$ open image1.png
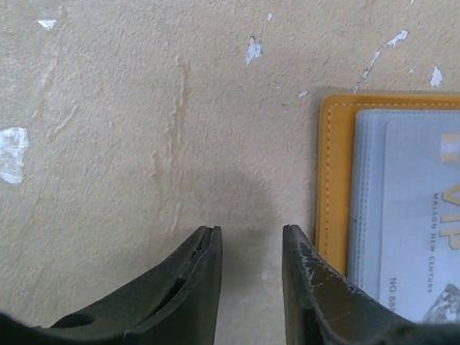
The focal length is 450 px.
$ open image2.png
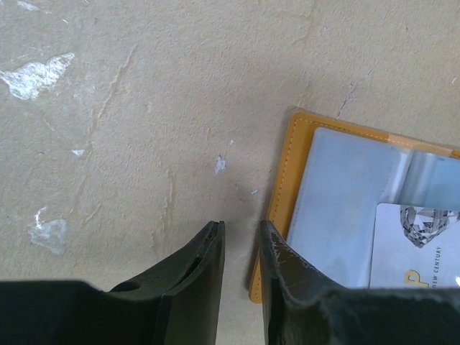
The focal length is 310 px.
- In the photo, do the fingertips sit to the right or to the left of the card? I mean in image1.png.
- Left.
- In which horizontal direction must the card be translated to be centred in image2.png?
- Left.
